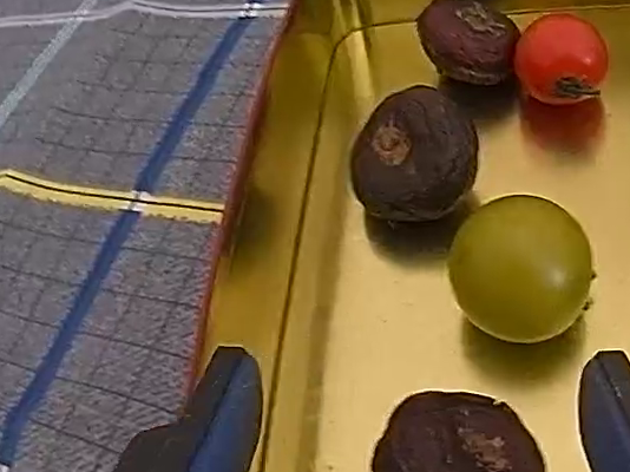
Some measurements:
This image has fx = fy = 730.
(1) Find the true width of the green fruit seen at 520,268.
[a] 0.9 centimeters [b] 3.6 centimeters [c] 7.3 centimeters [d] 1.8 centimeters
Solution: [b]
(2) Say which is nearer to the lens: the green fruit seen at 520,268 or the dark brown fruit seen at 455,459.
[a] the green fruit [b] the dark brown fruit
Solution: [b]
